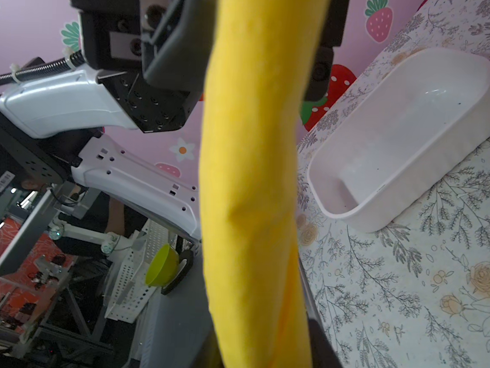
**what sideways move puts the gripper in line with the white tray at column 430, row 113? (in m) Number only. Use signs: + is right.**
0.242

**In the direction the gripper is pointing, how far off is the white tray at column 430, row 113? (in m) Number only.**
0.341

